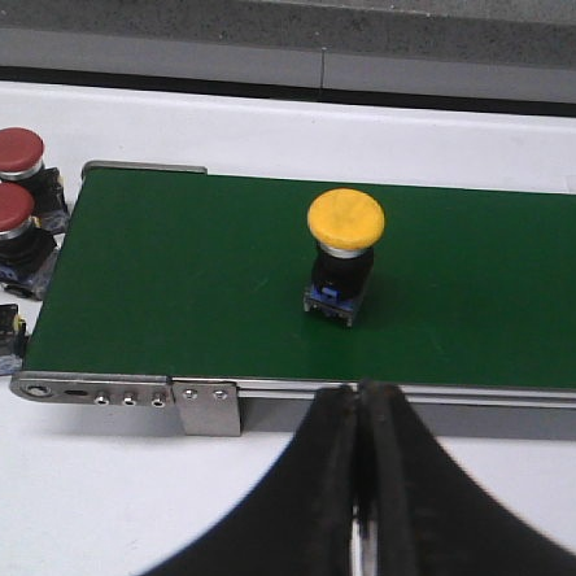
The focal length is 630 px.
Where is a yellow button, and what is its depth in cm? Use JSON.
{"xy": [345, 219], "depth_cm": 31.0}
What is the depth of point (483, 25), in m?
0.51
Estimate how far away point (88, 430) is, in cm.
38.3
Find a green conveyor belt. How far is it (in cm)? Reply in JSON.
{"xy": [498, 288], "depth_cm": 38.5}
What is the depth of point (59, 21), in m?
0.51
